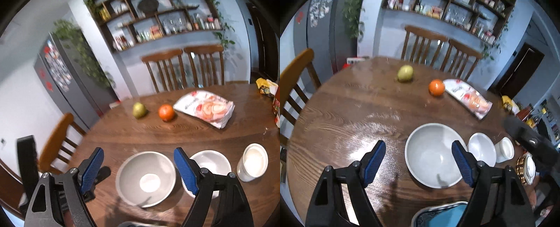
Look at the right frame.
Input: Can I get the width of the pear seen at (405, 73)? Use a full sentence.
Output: The physical width of the pear seen at (405, 73) comes out to 0.057 m.
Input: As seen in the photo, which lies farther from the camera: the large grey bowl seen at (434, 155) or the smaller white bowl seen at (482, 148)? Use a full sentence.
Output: In this photo, of the large grey bowl seen at (434, 155) and the smaller white bowl seen at (482, 148), the more distant one is the smaller white bowl.
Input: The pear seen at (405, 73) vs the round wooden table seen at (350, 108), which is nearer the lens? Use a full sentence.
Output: Of the pear seen at (405, 73) and the round wooden table seen at (350, 108), the one in front from the camera's view is the round wooden table.
